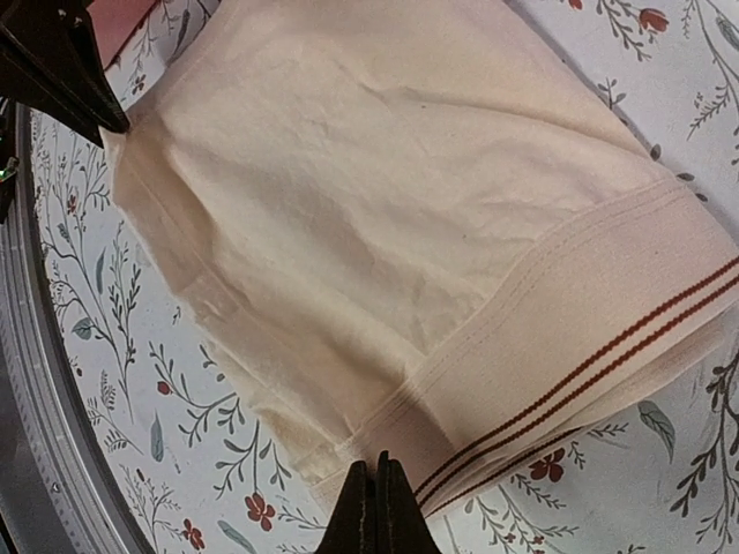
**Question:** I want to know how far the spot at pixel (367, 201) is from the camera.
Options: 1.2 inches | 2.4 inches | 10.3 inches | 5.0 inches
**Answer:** 5.0 inches

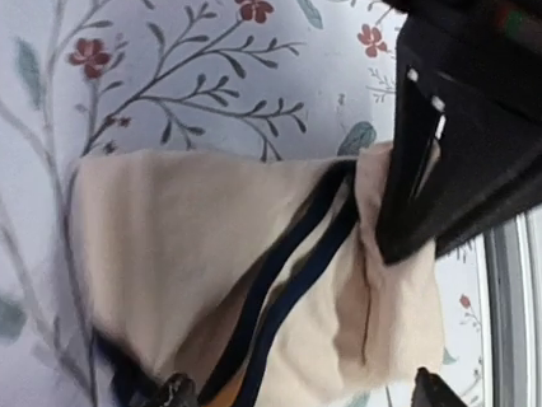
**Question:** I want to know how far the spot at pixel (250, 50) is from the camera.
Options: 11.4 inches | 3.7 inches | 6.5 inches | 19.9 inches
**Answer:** 6.5 inches

